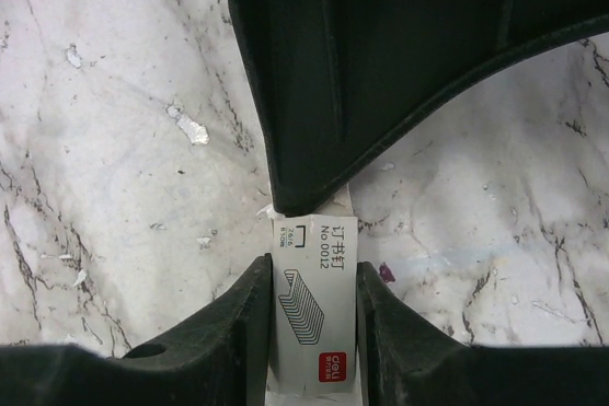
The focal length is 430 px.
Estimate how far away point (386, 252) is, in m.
0.153
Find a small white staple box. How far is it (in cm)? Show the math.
Location: (313, 312)
Endpoints: (312, 395), (315, 215)
Size in the image = √((315 − 312)² + (395 − 215)²) = 180 px
Actual size ≈ 5.5 cm
Depth = focal length × actual size ÷ size in the image = 430 × 5.5 ÷ 180 = 13.1 cm
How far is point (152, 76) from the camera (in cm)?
15.9
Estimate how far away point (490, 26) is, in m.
0.095
